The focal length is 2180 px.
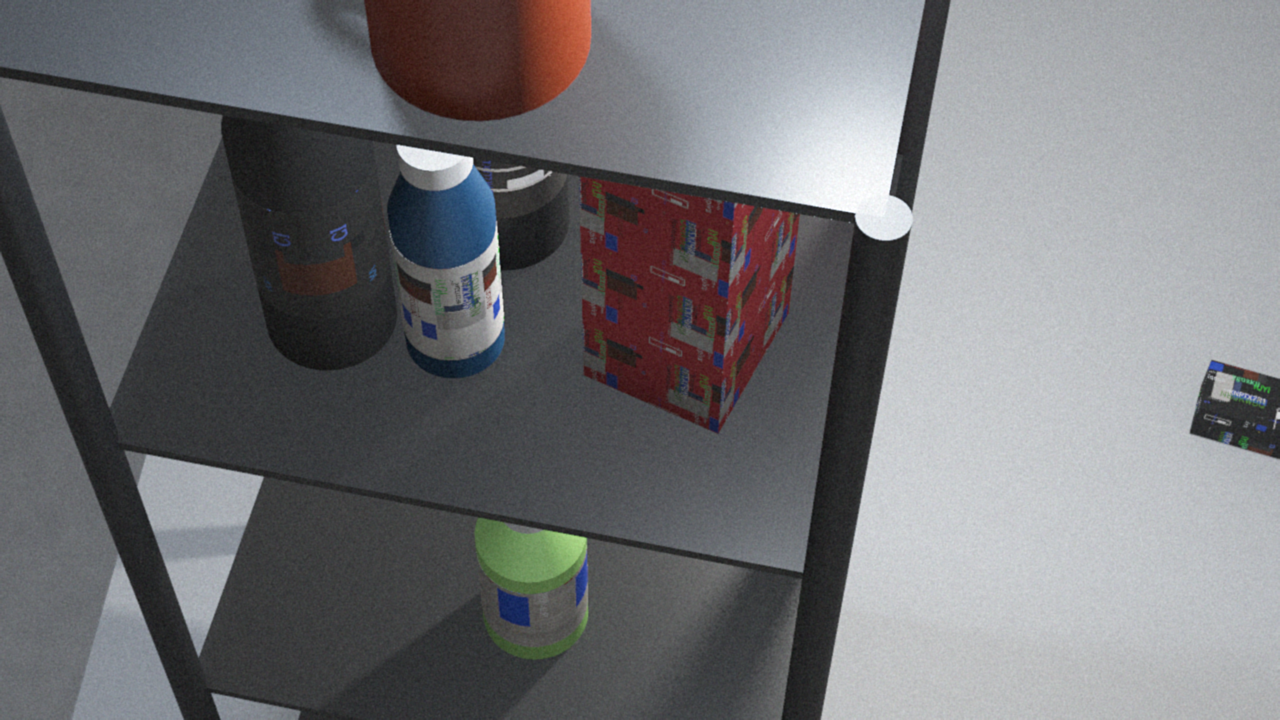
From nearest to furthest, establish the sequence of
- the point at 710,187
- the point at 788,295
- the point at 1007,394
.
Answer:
the point at 710,187
the point at 788,295
the point at 1007,394

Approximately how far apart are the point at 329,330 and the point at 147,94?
0.225m

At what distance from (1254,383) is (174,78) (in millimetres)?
1002

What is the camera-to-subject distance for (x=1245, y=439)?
1548 millimetres

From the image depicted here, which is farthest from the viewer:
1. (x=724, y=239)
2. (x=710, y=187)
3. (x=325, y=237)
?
(x=325, y=237)

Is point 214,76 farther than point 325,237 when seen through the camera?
No

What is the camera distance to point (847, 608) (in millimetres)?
1484

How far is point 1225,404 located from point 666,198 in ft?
2.641

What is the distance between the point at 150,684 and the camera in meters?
1.448

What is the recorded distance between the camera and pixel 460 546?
1.218 m

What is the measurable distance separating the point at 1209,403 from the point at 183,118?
5.241 feet

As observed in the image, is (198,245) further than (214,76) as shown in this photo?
Yes

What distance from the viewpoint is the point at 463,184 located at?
34.99 inches

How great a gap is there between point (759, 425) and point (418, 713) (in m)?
0.303

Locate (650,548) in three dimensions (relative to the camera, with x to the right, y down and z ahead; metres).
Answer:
(0.005, 0.081, 0.939)

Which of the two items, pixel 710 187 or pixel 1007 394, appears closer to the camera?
pixel 710 187

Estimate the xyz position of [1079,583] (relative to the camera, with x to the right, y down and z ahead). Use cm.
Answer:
(30.2, 15.4, 149.6)

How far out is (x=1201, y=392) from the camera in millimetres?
1561

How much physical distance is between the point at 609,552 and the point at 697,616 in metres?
0.063

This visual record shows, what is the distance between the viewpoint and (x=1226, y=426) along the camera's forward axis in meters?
1.543

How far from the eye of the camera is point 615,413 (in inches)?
38.26

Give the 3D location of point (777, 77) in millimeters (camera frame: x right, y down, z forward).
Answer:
(48, -98, 754)

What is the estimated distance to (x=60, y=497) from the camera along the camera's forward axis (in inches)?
96.14
